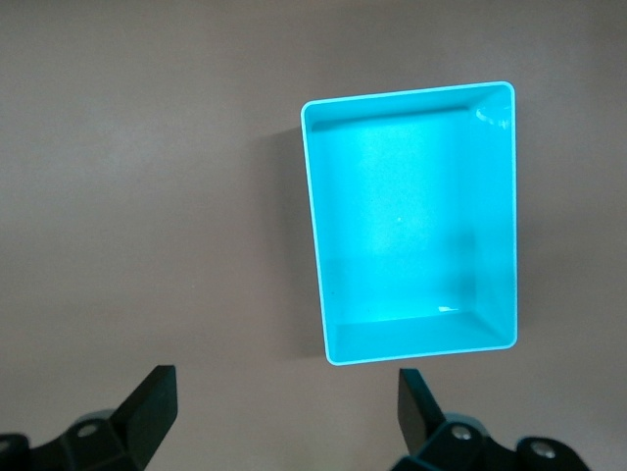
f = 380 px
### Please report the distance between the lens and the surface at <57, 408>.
About 58.5 centimeters from the camera.

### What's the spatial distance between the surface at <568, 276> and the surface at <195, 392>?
Close to 58.4 centimeters.

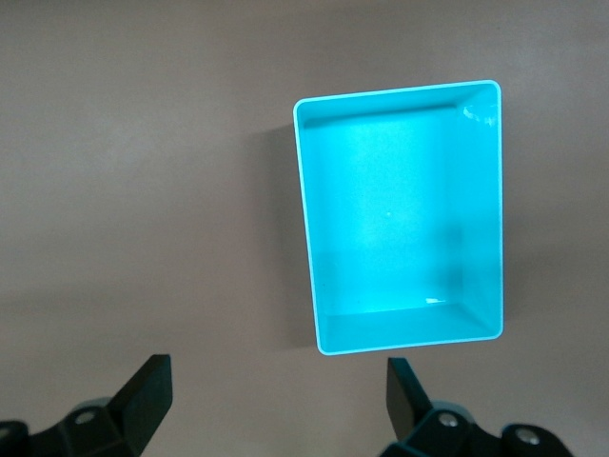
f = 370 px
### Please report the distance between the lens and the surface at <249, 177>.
About 52.9 centimeters from the camera.

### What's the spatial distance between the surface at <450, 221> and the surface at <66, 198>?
Close to 56.5 centimeters.

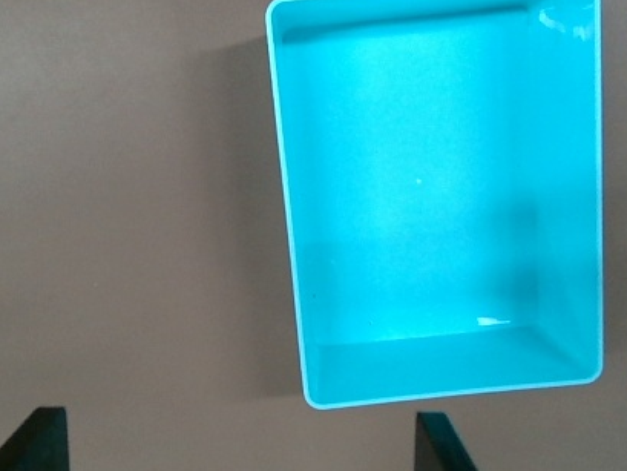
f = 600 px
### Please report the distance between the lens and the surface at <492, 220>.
About 55.3 centimeters from the camera.

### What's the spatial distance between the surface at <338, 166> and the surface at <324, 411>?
Close to 23.8 centimeters.

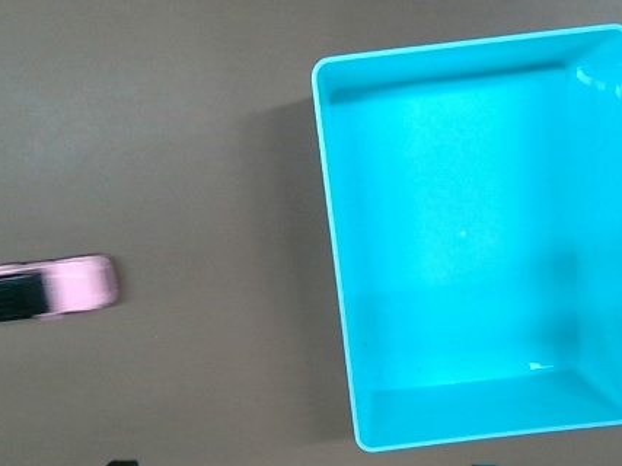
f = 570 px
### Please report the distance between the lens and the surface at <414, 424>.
About 48.1 centimeters from the camera.

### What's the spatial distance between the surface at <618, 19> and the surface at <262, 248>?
Close to 38.2 centimeters.

